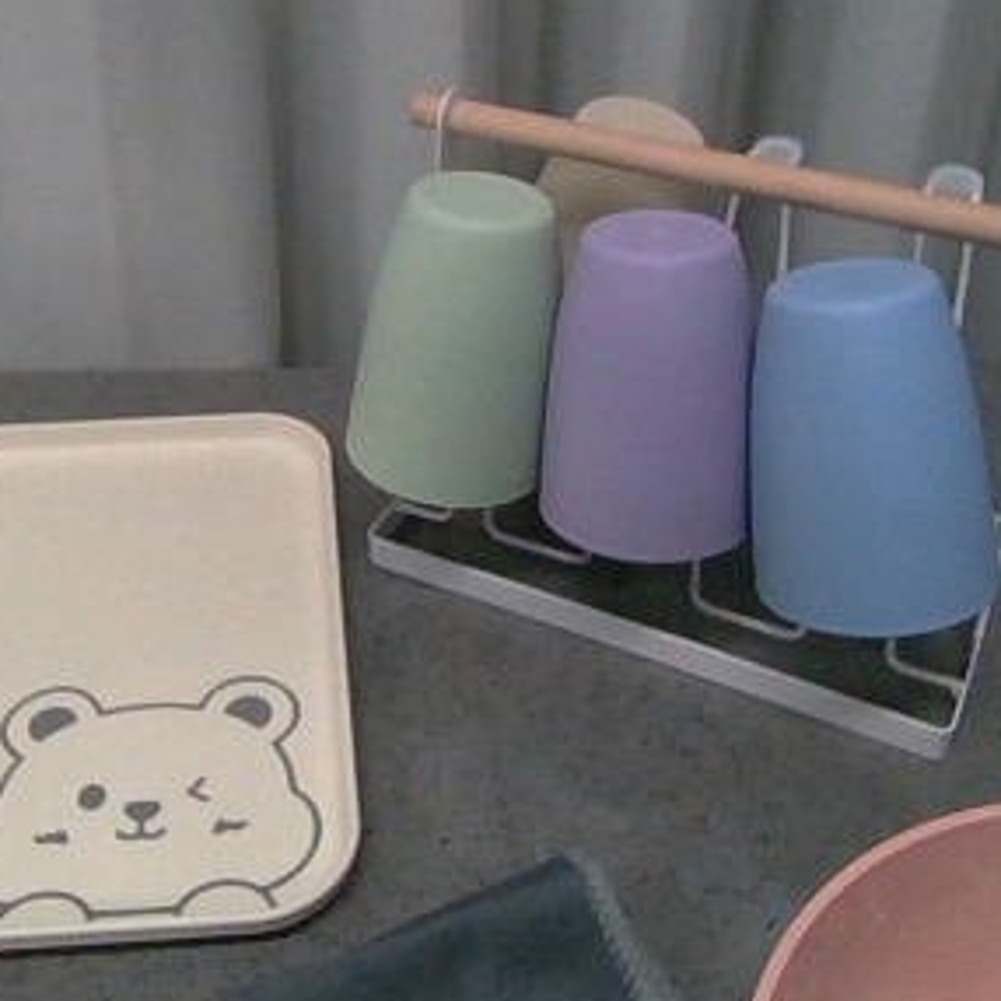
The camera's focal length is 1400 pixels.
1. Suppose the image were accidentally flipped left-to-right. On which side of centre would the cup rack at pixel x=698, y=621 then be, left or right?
left
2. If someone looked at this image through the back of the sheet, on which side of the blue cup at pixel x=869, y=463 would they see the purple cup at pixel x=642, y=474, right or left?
right
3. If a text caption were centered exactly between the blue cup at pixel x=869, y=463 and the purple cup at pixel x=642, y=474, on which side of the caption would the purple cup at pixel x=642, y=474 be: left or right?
left
